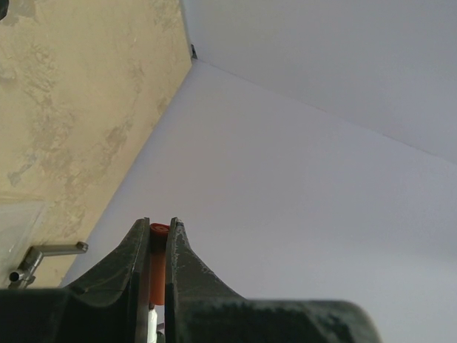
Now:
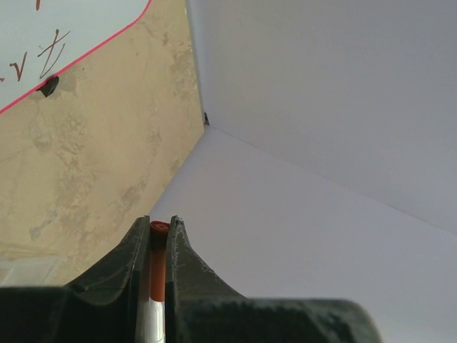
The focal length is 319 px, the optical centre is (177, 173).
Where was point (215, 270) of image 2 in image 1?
[207, 208]
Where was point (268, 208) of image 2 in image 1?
[260, 144]
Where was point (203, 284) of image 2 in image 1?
on the gripper
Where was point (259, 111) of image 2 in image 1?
[250, 38]
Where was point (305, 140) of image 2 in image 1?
[298, 69]
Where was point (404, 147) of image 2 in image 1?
[404, 69]
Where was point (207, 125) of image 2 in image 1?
[195, 59]
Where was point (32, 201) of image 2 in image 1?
[5, 145]
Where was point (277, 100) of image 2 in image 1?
[268, 24]
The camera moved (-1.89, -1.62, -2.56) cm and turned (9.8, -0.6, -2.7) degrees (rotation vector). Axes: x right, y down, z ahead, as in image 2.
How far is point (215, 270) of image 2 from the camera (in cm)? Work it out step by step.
Same point in image 1: (207, 208)
Lens distortion: small
With the camera's turn undone = (207, 208) rotated by (-9.8, 0.6, 2.7) degrees = (208, 266)
Disparity in x = 208 - 215 = -7 px, too small to triangulate
Depth: about 78.7 cm
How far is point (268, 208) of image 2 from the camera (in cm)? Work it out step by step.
Same point in image 1: (260, 144)
Lens distortion: small
With the camera's turn undone = (260, 144) rotated by (-9.8, 0.6, 2.7) degrees = (264, 203)
Disparity in y = 203 - 208 = -5 px, too small to triangulate
Depth: about 83.5 cm
